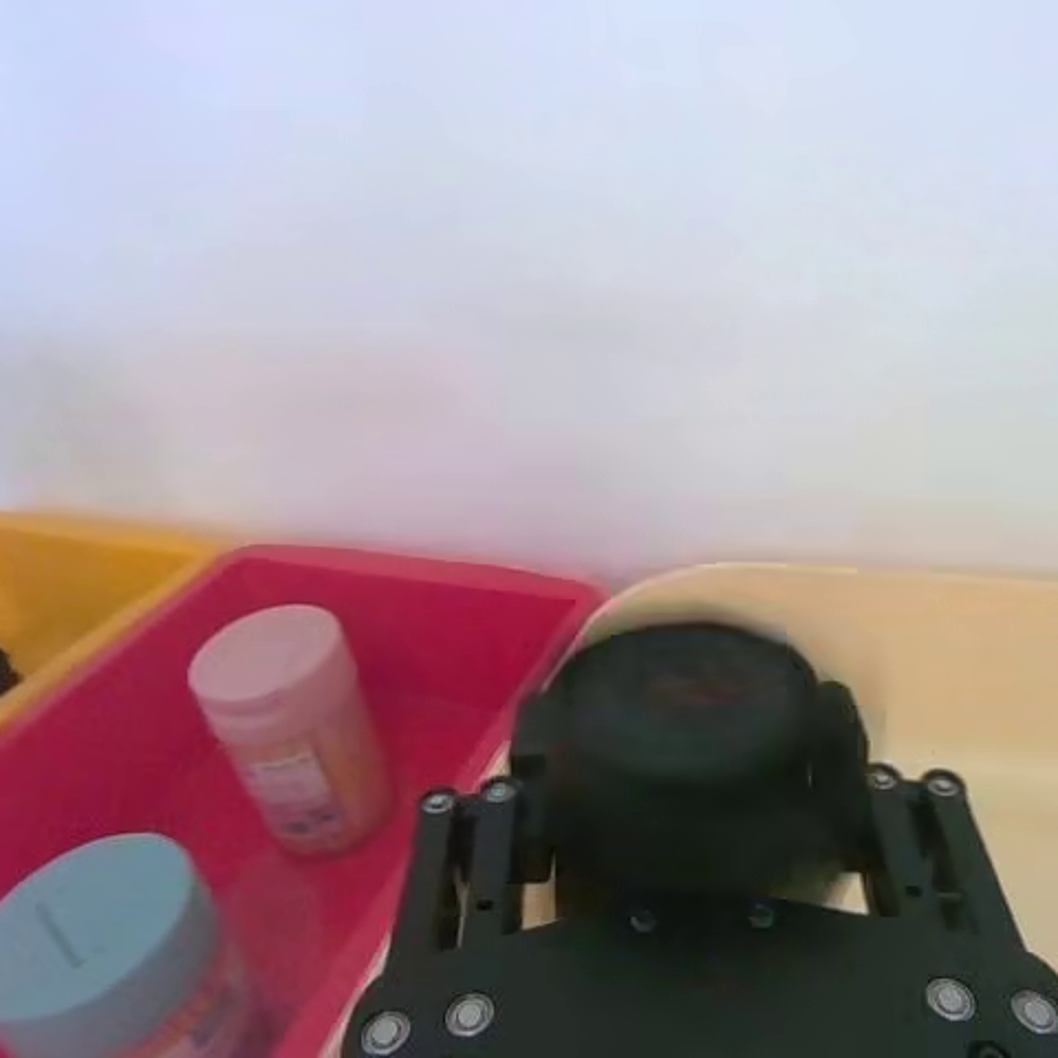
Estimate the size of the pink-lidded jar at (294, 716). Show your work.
Physical size ≈ 9.1 cm
Edges: (246, 615), (354, 842)
Size in the image = sqrt((354 - 246)^2 + (842 - 615)^2) = 251 px
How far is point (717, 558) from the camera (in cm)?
34.6
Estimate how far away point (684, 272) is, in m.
0.287
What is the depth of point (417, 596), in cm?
35.1
